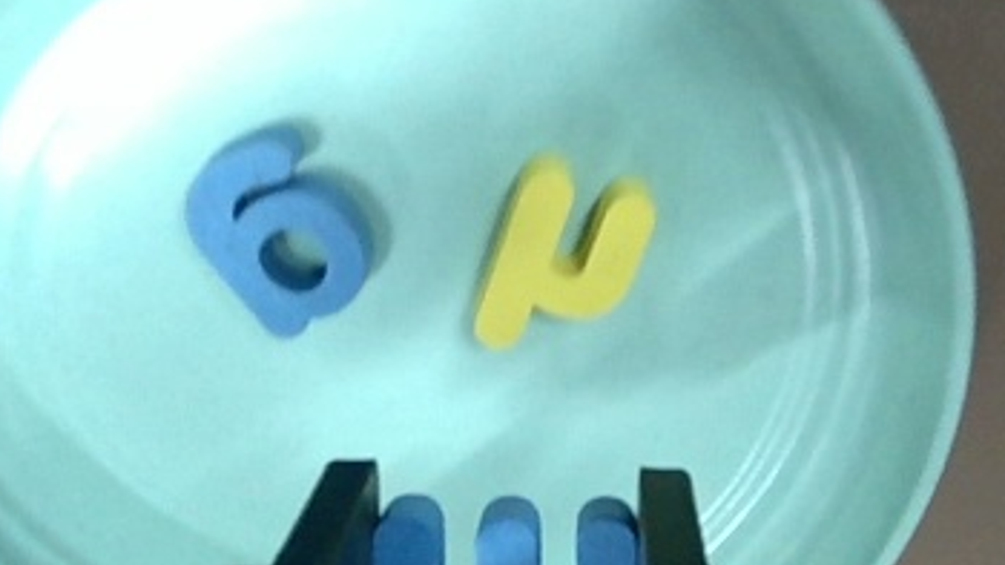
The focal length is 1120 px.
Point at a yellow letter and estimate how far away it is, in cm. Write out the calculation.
Location: (529, 279)
Endpoints: (498, 241), (629, 285)
Apparent size = √((629 − 498)² + (285 − 241)²) = 138 px
True size ≈ 2.3 cm
Depth = focal length × true size / apparent size = 1120 × 2.3 / 138 = 18.7 cm
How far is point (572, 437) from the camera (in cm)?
20.6
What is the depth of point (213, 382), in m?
0.198
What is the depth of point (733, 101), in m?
0.183
